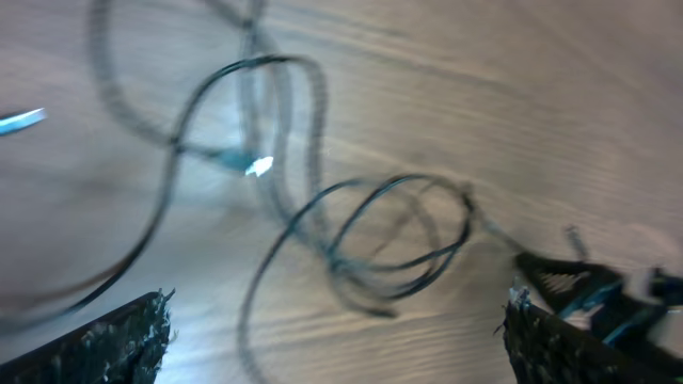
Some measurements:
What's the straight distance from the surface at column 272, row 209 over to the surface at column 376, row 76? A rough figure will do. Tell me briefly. About 16 centimeters apart.
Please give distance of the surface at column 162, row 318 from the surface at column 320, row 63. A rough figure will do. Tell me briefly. About 26 centimeters apart.
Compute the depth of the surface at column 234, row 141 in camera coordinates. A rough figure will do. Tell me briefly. Estimated at 28 centimeters.
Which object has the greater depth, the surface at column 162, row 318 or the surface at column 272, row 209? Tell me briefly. Probably the surface at column 272, row 209.
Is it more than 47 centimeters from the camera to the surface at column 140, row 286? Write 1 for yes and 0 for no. 0
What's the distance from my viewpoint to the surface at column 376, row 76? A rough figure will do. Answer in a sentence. That's 33 centimeters.
